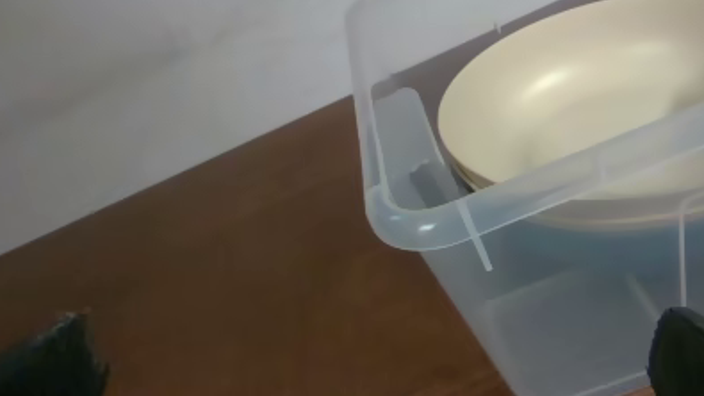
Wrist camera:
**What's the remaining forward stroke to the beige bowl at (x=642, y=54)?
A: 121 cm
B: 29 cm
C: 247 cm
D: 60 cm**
B: 29 cm

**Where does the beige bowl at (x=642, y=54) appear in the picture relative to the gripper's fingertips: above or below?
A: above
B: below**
A: above

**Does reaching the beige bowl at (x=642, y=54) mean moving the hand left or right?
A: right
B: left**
A: right

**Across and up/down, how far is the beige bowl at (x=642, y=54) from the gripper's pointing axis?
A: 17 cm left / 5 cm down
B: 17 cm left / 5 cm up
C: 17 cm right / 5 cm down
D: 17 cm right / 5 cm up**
C: 17 cm right / 5 cm down

